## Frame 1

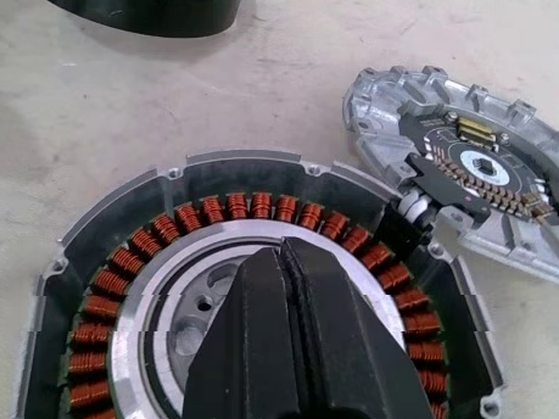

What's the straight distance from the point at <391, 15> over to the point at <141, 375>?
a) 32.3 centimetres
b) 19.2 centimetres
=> b
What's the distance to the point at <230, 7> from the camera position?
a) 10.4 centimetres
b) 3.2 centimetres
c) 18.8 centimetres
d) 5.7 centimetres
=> c
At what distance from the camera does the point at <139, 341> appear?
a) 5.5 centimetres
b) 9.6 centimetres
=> b
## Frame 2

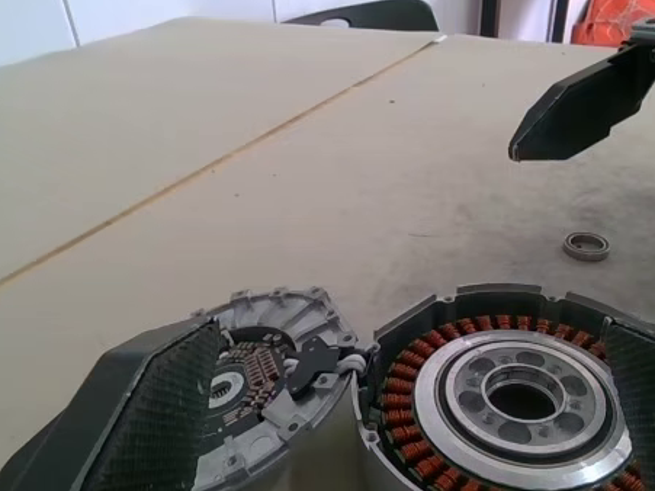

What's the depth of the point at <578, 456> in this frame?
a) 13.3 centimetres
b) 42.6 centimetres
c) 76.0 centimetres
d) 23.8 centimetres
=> a
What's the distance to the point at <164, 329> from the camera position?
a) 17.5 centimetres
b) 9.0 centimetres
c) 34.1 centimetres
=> b
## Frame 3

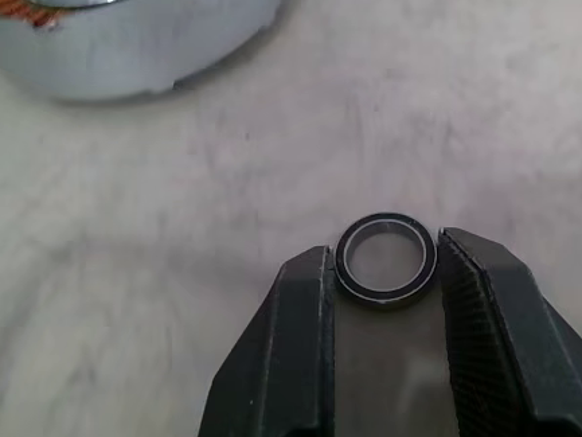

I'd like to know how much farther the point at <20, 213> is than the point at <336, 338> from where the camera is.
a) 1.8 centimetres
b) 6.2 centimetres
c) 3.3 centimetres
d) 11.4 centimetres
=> c
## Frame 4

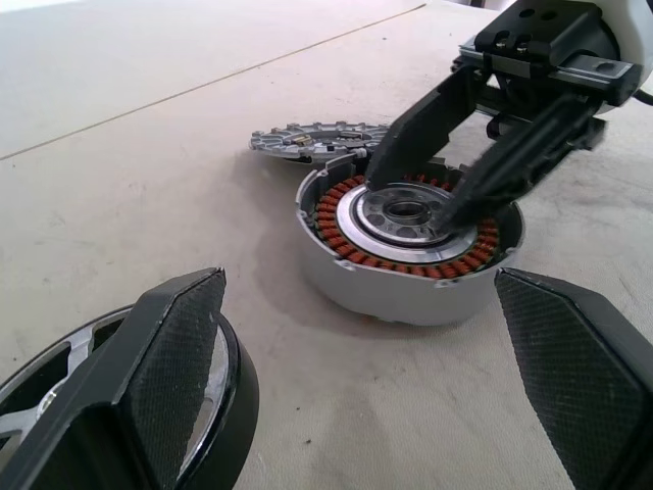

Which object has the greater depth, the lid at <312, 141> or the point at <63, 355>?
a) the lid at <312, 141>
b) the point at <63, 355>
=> a
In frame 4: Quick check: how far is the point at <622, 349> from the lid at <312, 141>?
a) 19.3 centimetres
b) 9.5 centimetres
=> a
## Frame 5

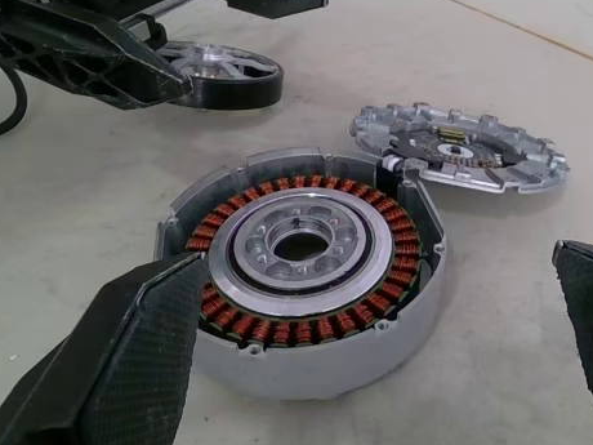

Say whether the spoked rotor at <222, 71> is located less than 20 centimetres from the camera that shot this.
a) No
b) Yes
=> a
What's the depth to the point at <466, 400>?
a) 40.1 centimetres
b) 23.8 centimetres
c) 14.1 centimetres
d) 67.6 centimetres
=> c
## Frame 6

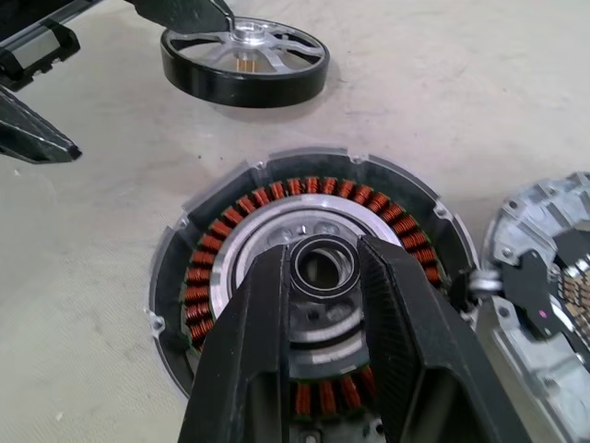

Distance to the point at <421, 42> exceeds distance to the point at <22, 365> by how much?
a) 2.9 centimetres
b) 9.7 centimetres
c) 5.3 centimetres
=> b
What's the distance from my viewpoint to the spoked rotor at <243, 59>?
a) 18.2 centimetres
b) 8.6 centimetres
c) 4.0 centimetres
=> a
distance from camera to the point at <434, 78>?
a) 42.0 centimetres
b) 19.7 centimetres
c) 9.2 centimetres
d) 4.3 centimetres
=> b
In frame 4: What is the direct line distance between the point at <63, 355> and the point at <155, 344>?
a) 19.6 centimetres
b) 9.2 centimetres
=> b
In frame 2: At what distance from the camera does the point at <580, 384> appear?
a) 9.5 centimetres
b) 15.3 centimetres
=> b
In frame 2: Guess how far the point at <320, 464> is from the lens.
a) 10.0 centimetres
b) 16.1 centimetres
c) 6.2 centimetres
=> b
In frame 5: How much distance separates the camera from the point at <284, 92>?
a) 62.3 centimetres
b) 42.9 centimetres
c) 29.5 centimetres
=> c
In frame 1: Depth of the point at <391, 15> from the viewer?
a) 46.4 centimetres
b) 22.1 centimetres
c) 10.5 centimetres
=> b
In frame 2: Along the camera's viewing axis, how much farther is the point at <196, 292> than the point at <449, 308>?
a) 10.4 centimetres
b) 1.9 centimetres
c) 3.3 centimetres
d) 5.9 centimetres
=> d
